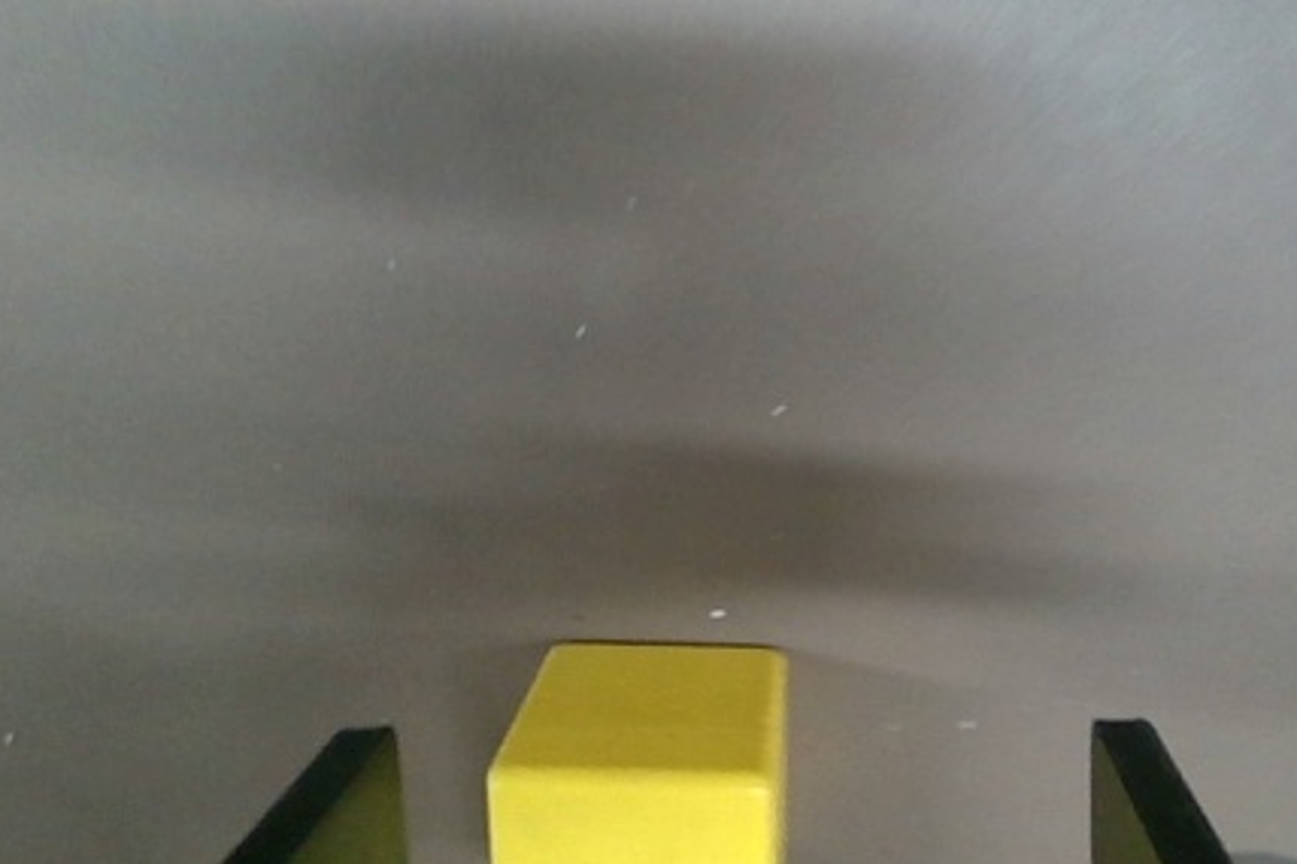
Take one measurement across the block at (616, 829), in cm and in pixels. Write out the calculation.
Real size ≈ 5.2 cm
Edges: (491, 827), (782, 833)
Size in the image = √((782 − 491)² + (833 − 827)²) = 291 px
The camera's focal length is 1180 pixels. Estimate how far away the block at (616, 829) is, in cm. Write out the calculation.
Depth = focal length × real size / size in the image = 1180 × 5.2 / 291 = 21.1 cm
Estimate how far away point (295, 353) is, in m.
0.24
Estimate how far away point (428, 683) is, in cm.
25.7
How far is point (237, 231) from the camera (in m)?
0.23
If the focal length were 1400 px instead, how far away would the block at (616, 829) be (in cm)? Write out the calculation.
Depth = focal length × real size / size in the image = 1400 × 5.2 / 291 = 25.0 cm
